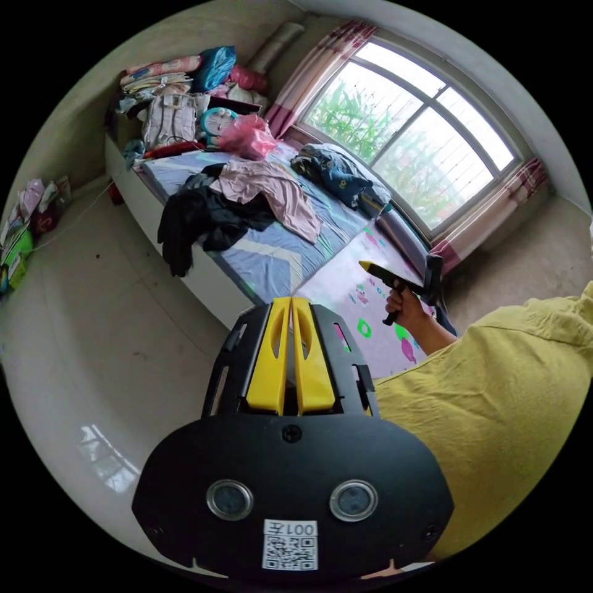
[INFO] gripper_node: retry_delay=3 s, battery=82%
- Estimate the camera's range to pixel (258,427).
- roughly 0.05 m
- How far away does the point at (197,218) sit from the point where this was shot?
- roughly 0.70 m
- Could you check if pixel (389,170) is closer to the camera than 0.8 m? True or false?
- false
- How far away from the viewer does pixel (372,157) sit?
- roughly 2.04 m
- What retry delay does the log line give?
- The log line gives a retry delay of 3 s.
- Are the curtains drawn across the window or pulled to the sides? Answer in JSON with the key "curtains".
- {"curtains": "pulled to the sides"}
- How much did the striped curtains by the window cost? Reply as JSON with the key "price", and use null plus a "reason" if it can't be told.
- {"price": null, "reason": "The photo doesn't show what the curtains cost."}
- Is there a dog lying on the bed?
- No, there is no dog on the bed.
